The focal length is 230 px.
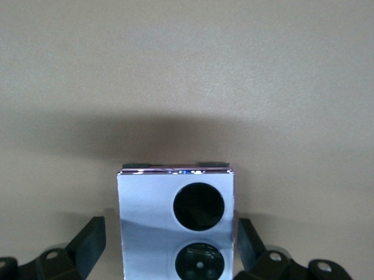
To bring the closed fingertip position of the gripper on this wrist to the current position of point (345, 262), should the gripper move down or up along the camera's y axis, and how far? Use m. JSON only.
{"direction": "down", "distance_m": 0.029}

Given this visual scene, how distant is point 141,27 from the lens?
5.74 inches

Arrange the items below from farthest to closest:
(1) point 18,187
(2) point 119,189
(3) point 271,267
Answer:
(1) point 18,187, (2) point 119,189, (3) point 271,267

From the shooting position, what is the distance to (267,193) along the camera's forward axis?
0.158m

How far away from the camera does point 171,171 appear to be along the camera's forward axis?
144mm

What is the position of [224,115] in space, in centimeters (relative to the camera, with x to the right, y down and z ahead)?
(2.4, -1.7, 15.2)

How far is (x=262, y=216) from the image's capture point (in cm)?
16.1

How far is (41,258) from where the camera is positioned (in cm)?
10.3

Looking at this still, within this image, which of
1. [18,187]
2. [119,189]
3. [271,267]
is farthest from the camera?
[18,187]

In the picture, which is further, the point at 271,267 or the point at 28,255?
the point at 28,255

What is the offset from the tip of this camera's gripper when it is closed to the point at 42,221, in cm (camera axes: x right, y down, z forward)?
(-9.6, -0.1, 0.0)

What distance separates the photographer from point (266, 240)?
16.3cm

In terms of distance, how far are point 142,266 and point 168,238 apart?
1.04 inches

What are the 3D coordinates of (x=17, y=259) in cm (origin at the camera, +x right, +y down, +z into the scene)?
(-12.8, 8.9, 16.9)

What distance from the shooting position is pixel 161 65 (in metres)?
0.149

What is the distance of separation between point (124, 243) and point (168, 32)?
0.456 ft

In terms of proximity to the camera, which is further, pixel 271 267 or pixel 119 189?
pixel 119 189

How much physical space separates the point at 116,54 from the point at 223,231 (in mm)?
133

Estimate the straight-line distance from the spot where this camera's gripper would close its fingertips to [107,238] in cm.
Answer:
5.0

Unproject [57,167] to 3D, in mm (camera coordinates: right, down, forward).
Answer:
(-92, 19, 159)

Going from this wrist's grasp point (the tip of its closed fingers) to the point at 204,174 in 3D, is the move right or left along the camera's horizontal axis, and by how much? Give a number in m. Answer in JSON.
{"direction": "right", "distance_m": 0.020}

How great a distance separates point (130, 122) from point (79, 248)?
0.080 m

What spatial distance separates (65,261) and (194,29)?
0.147 meters

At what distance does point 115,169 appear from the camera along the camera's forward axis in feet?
0.519

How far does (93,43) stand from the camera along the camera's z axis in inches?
5.81

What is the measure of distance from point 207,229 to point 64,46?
0.151 m
